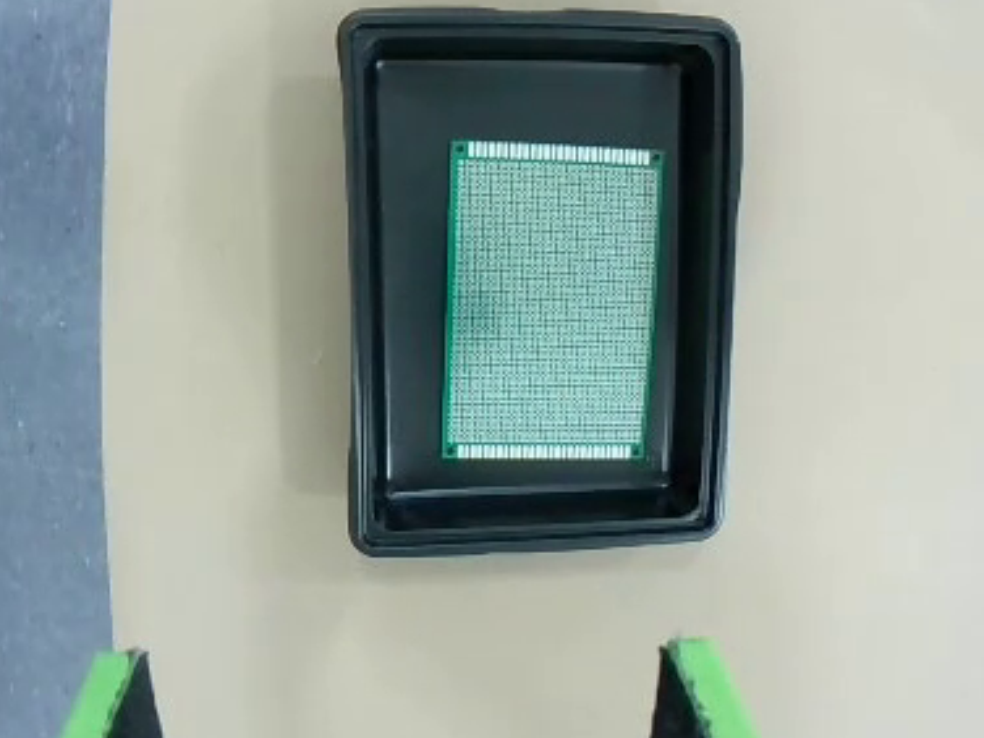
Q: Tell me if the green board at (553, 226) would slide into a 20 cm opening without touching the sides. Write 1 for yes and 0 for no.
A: 1
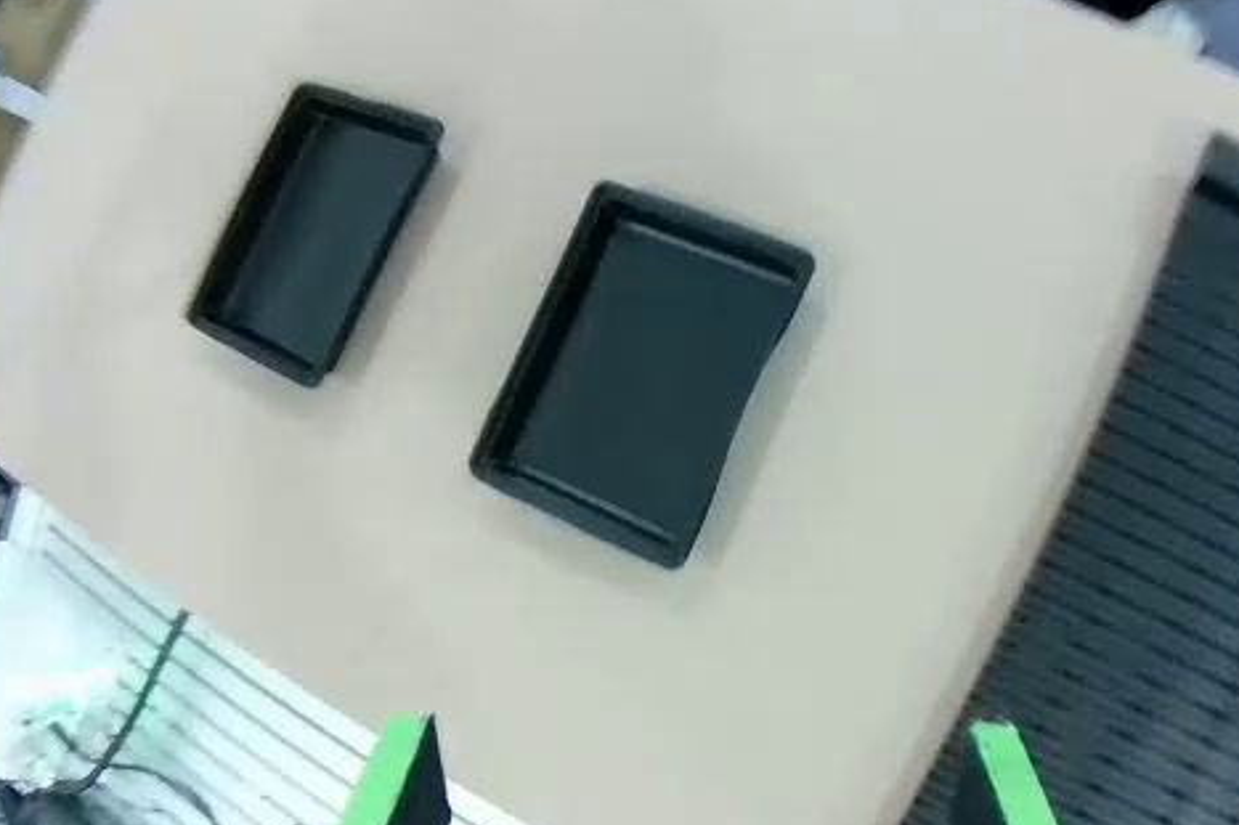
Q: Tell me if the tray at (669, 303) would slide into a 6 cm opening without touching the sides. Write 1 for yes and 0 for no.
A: 0
